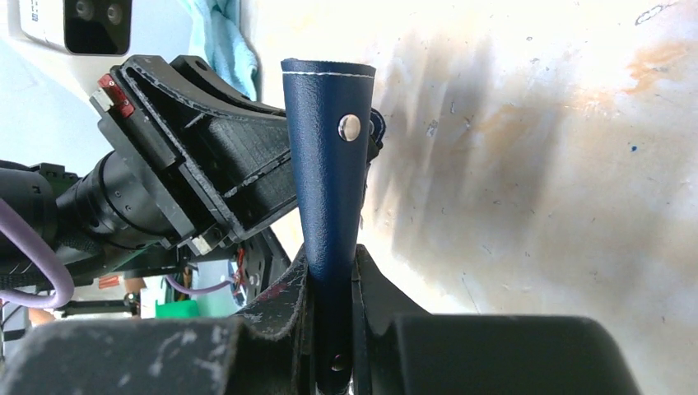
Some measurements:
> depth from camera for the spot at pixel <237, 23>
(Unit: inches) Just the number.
17.5
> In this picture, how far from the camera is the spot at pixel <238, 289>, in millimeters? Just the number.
460
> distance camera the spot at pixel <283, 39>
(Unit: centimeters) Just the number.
32.5
